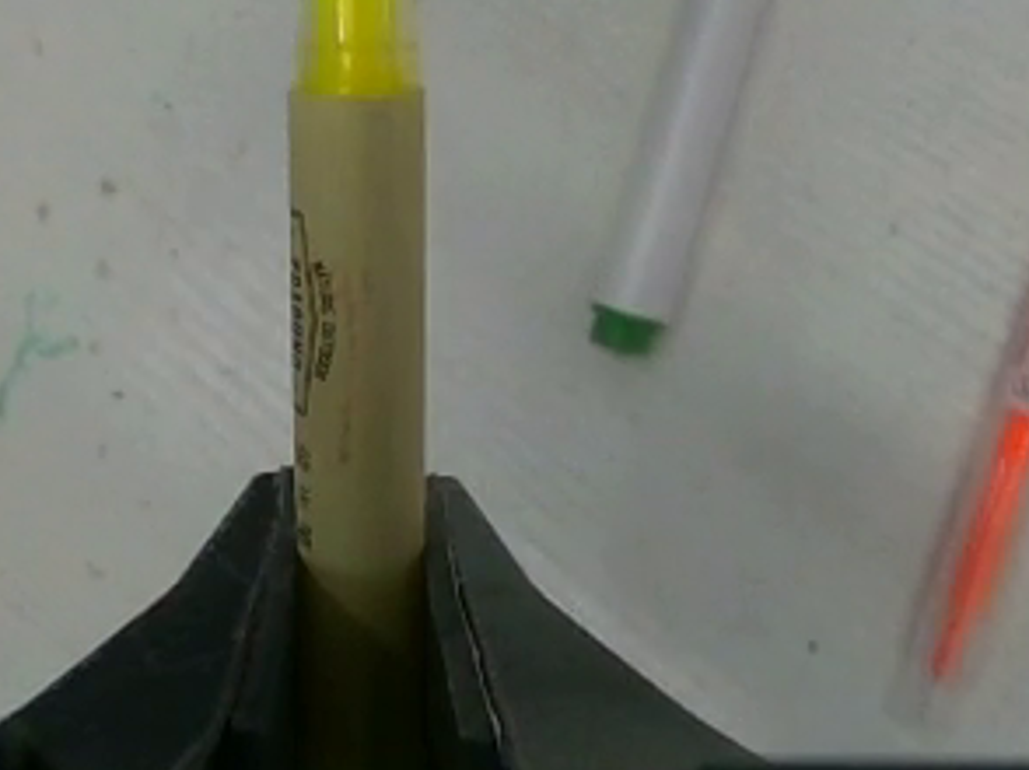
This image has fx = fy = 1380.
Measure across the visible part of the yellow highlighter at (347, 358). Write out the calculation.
Physical size ≈ 1.1 cm
Edges: (295, 358), (421, 358)
Size in the image = 421 − 295 = 126 px
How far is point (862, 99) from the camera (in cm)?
22.9
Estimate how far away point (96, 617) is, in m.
0.272
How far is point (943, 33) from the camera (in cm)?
22.5
